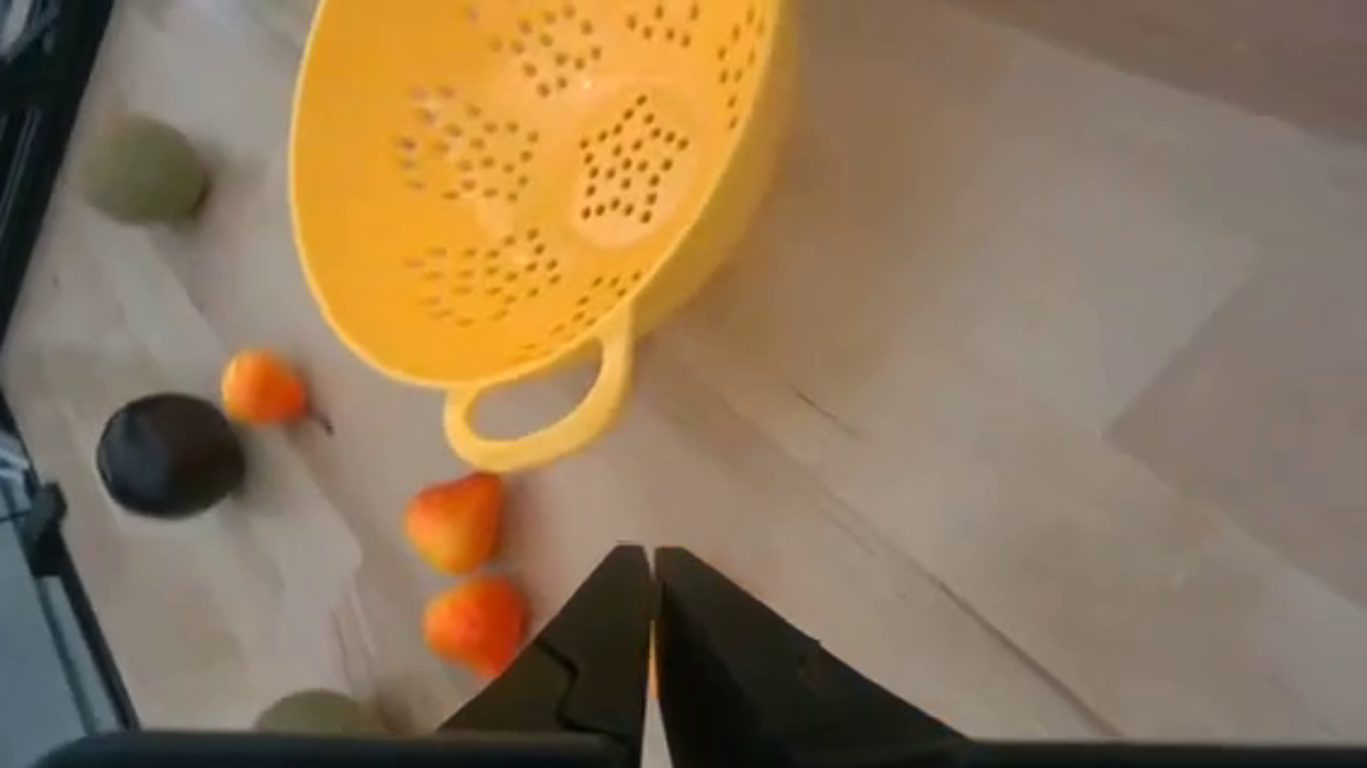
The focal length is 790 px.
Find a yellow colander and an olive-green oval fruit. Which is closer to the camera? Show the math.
Yellow colander: pixel (534, 136), depth ≈ 25.4 cm
Olive-green oval fruit: pixel (146, 173), depth ≈ 37.9 cm
Compare the depths: 25.4 < 37.9
Closer: yellow colander
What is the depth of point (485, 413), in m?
0.274
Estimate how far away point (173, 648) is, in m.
0.397
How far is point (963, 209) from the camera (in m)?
0.186
